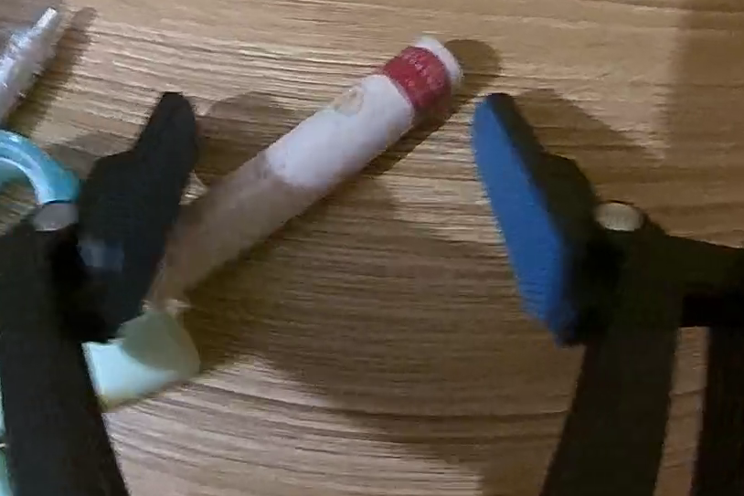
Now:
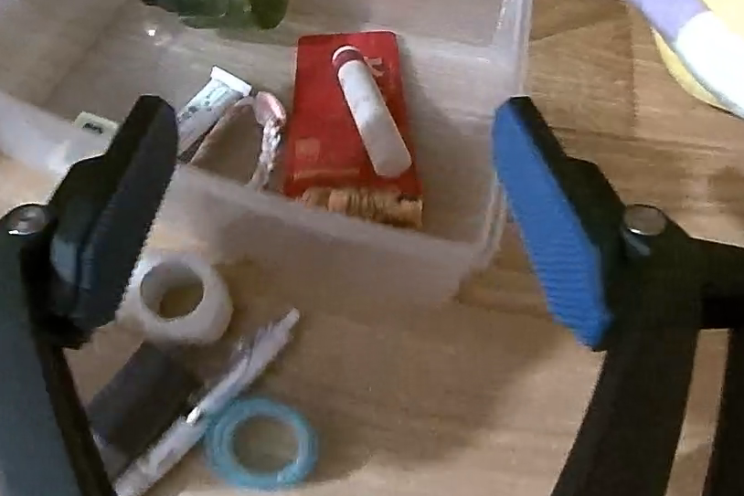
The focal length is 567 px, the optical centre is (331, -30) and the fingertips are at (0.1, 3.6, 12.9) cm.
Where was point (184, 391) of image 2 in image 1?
out of view
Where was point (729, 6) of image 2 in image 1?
out of view
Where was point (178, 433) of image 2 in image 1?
out of view
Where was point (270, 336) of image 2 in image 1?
[16, 49]
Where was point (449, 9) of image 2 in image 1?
out of view
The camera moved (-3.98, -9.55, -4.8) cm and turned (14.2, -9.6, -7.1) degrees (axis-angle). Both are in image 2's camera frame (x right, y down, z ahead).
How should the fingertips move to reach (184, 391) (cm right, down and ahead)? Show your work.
In image 1: out of view, so can't triangulate
Estimated depth ≈ 15.7 cm
Right of the camera ≈ -5.3 cm
Down from the camera ≈ 15.1 cm
Offset = (right, down, depth) - fingertips = (-5.3, 15.1, 15.7) - (0.1, 3.6, 12.9) = (-5.4, 11.5, 2.8) cm
Between the fingers? no
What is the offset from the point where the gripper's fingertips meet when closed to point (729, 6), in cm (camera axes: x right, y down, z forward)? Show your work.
In image 1: out of view, so can't triangulate
Estimated depth ≈ 19.9 cm
Right of the camera ≈ 17.1 cm
Down from the camera ≈ 1.6 cm
Offset = (right, down, depth) - fingertips = (17.1, 1.6, 19.9) - (0.1, 3.6, 12.9) = (17.0, -2.0, 7.0) cm
Between the fingers? no
